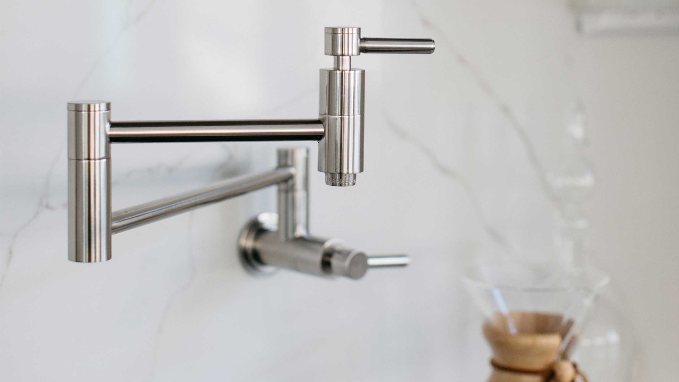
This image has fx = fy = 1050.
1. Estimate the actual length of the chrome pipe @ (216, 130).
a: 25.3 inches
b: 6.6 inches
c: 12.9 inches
b: 6.6 inches
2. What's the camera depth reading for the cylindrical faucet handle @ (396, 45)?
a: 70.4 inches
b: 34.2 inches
b: 34.2 inches
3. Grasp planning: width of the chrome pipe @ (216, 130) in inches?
0.6 inches
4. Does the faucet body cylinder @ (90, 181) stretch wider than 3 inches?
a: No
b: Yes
a: No
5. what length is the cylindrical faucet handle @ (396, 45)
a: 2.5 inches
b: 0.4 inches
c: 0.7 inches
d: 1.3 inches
a: 2.5 inches
